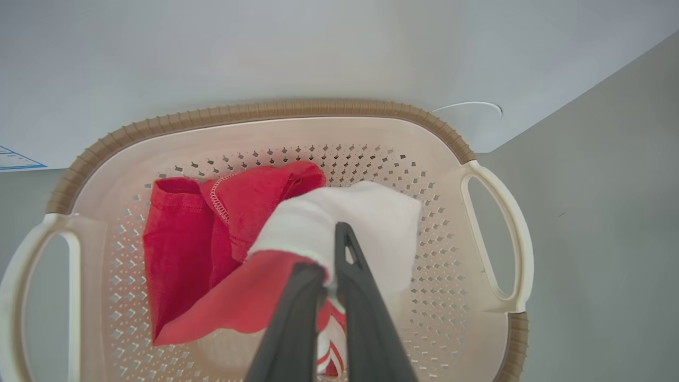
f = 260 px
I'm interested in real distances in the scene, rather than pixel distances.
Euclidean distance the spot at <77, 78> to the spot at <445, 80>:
239 mm
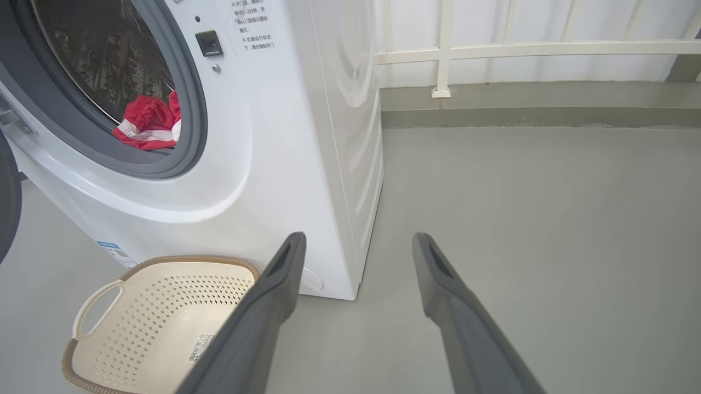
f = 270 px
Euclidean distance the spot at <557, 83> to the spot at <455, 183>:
666 mm
